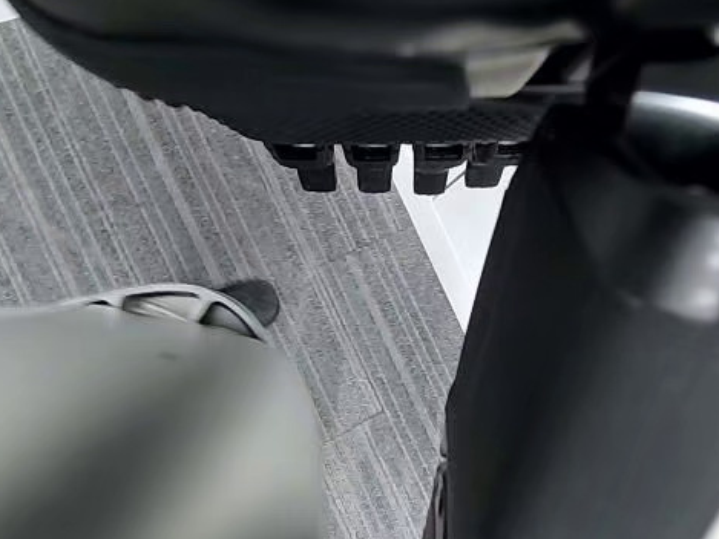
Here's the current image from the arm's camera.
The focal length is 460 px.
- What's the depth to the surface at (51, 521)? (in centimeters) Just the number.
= 14.0
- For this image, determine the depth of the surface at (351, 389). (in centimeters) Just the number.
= 60.5
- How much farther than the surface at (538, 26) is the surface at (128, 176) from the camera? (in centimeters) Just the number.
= 54.4
